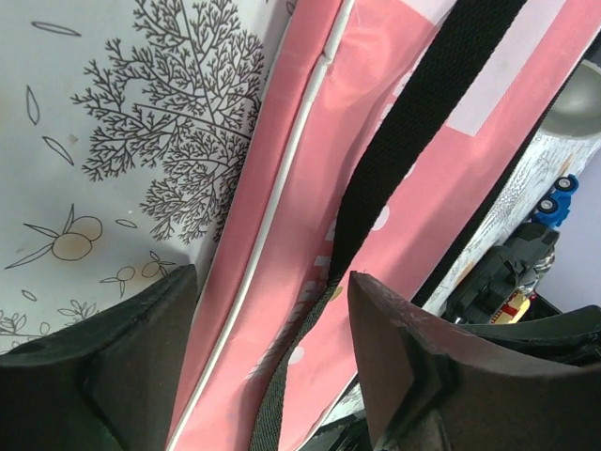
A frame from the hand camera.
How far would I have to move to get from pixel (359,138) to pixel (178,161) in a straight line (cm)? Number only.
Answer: 6.0
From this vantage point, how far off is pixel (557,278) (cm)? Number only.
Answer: 84.4
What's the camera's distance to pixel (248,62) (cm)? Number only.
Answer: 11.8
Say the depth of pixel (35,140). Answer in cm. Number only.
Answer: 8.8
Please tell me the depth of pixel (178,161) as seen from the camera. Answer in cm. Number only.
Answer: 11.9
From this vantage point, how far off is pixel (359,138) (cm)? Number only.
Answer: 13.9
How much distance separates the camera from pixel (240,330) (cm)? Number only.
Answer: 14.8
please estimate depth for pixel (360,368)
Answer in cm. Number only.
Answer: 12.8
